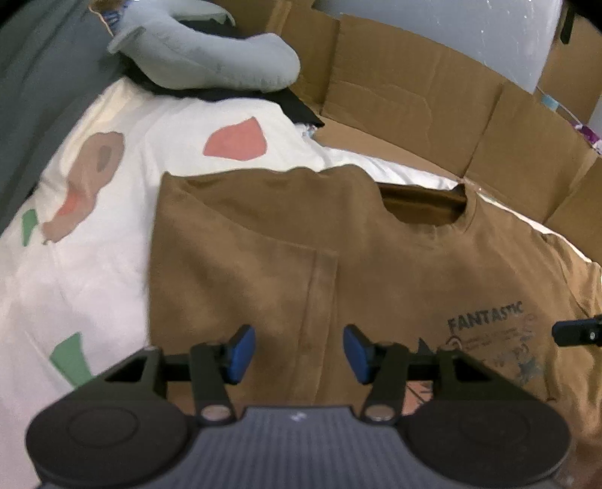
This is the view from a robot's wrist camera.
What's the camera's distance to the brown T-shirt near (339,271) (meters)?
Answer: 0.222 m
Tell me which of the white patterned bedsheet near (75,226) and the dark cloth near (297,109) sits nearer to the lens.
Answer: the white patterned bedsheet
Camera distance of pixel (128,238) (meters)?
Answer: 0.205 m
Estimate the distance from the camera to pixel (484,177). Measure in meters.
Answer: 0.414 m
From the viewpoint of this shot, is pixel (90,211) under 0.4 m away? Return a boolean.
Answer: true
